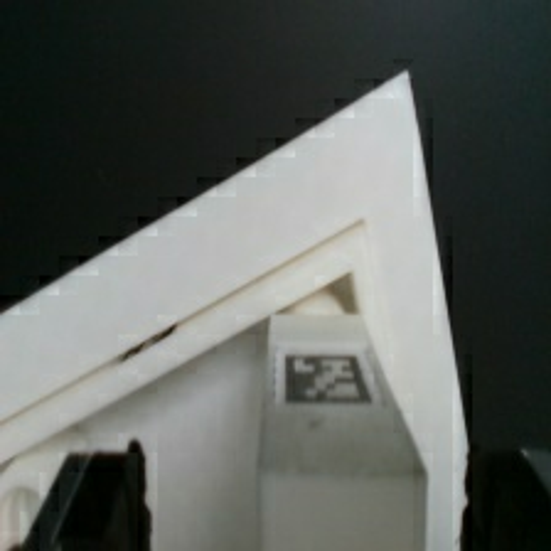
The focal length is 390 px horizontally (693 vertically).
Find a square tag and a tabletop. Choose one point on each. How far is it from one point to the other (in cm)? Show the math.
Square tag: at (325, 377), depth ≈ 10.0 cm
Tabletop: at (173, 104), depth ≈ 14.4 cm
Difference across the image ≈ 7.2 cm
Depth difference = 14.4 − 10.0 = 4.4 cm
Straight-line distance = √(difference across the image² + depth difference²) = √(7.2² + 4.4²) = 8.4 cm
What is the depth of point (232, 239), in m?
0.121
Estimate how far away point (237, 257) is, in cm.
12.1
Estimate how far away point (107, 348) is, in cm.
12.7
